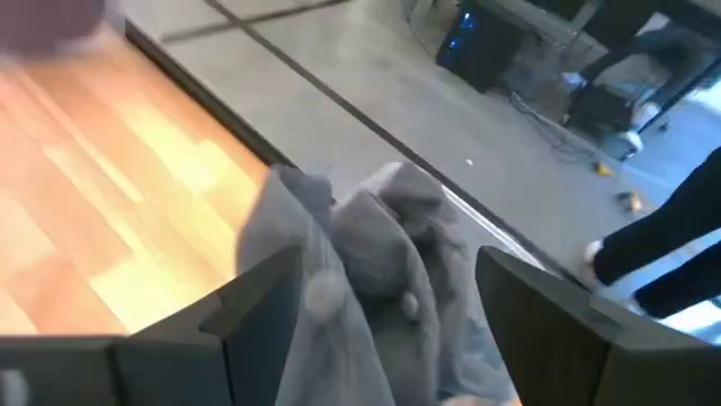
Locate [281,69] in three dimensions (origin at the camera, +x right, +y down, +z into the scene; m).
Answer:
(-0.446, -0.767, 2.080)

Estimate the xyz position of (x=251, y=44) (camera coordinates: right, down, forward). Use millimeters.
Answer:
(-626, -928, 2122)

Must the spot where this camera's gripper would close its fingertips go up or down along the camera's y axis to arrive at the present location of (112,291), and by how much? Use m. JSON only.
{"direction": "down", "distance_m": 0.063}

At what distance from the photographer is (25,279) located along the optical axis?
12.85 inches

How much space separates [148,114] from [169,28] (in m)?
1.863

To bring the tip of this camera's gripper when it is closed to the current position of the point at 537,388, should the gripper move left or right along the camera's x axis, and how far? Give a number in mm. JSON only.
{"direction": "right", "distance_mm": 28}

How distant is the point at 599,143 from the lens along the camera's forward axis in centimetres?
280.0

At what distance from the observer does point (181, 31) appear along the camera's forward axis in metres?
1.986

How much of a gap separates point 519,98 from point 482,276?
10.217ft

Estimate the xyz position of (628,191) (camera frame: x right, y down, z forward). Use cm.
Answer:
(187.8, -9.4, 254.4)

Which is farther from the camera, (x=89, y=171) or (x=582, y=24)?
(x=582, y=24)

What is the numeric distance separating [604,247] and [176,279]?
2029mm

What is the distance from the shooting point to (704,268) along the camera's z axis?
4.699 ft

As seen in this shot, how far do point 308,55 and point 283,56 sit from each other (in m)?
0.162

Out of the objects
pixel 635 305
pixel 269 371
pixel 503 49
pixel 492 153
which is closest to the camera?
pixel 269 371

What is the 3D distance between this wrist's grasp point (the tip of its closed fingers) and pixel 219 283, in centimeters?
32.1

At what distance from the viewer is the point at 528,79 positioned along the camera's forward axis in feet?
9.235

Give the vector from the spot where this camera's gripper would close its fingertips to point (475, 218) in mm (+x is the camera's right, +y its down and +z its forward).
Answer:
(589, 52, 1782)

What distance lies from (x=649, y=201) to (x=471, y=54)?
64.21 inches

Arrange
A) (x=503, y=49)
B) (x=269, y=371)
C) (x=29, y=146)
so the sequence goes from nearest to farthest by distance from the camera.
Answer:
1. (x=269, y=371)
2. (x=29, y=146)
3. (x=503, y=49)

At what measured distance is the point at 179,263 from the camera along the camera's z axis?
38.0cm

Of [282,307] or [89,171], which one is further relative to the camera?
[89,171]

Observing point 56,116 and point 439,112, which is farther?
point 439,112

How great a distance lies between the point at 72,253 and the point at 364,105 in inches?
74.98

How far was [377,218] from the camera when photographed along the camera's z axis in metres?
0.221

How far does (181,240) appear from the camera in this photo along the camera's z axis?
395mm

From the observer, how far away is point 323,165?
1775 millimetres
